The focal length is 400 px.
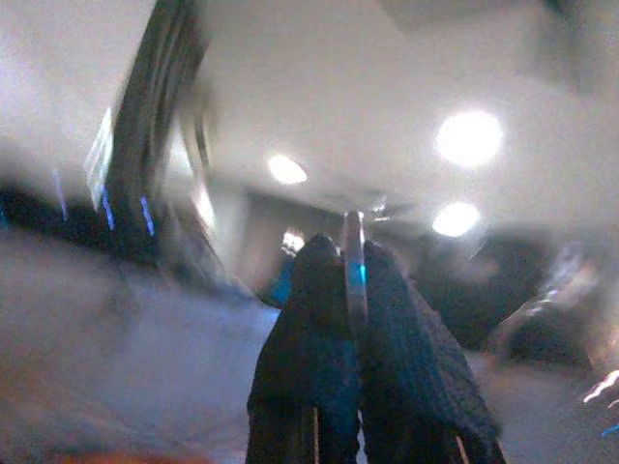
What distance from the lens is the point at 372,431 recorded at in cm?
6.2

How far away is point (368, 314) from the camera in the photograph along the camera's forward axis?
0.070m

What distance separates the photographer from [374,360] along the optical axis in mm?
64

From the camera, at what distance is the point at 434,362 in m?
0.061

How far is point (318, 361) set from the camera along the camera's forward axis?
0.198ft

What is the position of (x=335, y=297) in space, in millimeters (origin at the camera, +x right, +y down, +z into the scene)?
(4, 11, 72)

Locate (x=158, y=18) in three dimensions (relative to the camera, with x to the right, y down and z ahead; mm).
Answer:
(-317, -444, 800)

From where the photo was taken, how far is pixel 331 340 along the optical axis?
6.4 centimetres

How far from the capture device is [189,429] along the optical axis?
20.02 inches

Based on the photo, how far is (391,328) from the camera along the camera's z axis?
6.6 centimetres

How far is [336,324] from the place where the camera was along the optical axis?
0.067 meters

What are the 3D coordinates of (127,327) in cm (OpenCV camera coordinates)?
(-24.3, 12.2, 51.5)

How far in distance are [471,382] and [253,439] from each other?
0.036m
